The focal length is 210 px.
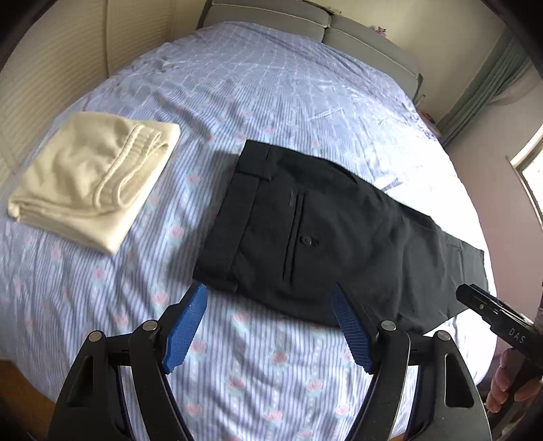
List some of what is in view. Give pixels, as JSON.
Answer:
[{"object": "cream folded garment", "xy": [91, 180]}]

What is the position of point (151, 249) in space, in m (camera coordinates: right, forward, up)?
(-0.147, 0.233, -0.024)

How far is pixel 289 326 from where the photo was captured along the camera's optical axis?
9.70 inches

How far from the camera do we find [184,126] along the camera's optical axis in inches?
13.23

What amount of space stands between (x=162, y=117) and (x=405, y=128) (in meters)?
0.93

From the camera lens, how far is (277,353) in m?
0.23

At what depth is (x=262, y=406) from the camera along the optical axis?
0.19 metres

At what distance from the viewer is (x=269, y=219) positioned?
276 millimetres

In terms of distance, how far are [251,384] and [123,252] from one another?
0.23m

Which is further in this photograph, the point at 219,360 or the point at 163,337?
the point at 219,360

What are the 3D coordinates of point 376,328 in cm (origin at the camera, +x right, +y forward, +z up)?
(4.4, 7.0, -4.0)

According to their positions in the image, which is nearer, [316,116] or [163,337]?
[163,337]

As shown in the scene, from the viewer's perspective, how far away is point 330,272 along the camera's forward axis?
268mm

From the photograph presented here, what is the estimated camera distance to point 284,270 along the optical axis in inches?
9.84

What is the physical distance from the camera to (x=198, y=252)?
249 millimetres

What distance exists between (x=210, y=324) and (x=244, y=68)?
0.72 metres

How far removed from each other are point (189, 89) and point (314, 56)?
0.85 meters

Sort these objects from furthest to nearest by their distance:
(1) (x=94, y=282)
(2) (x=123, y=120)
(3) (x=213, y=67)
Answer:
1. (3) (x=213, y=67)
2. (2) (x=123, y=120)
3. (1) (x=94, y=282)
